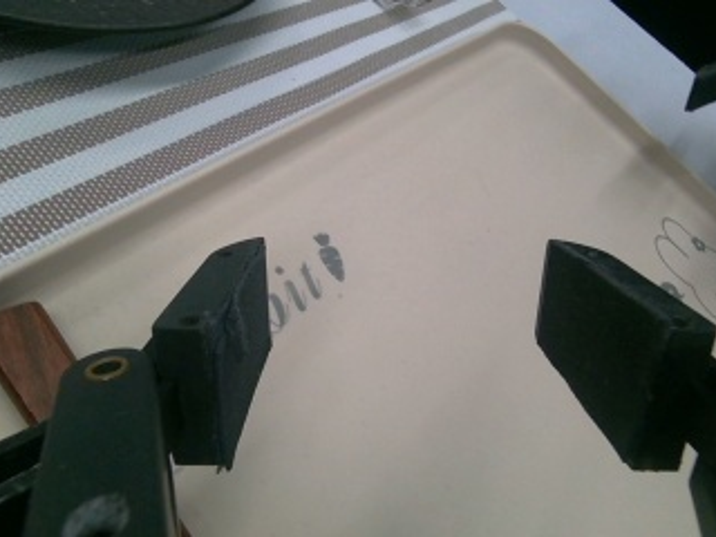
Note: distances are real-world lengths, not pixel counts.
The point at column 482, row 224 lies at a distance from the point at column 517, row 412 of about 8.6 centimeters.
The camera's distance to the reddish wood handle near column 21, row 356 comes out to 11.8 centimeters.
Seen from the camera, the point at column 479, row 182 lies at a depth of 24.1 centimeters.
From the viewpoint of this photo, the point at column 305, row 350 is 16.0 centimeters away.
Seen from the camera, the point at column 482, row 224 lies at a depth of 22.6 centimeters.
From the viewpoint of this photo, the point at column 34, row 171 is 15.6 centimeters away.
